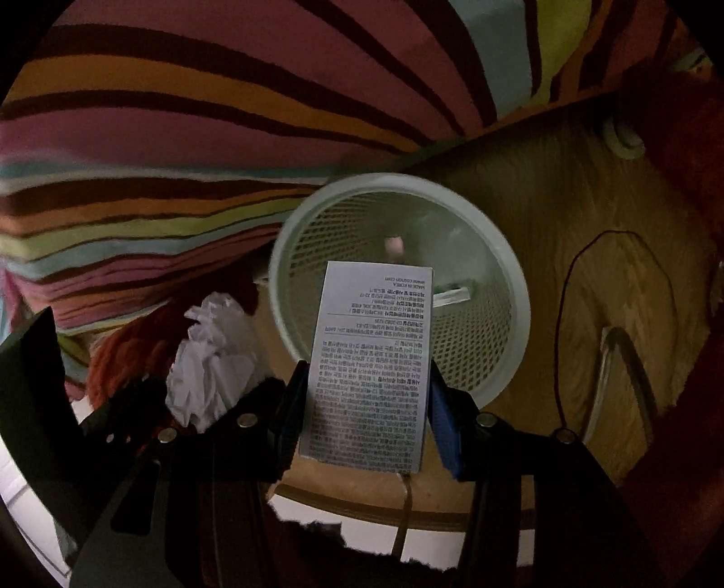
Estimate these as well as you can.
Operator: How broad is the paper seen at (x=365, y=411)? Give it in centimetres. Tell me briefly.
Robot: The paper seen at (x=365, y=411): about 4.4 cm.
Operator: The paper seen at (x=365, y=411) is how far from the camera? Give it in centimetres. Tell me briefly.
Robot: Around 9.3 cm.
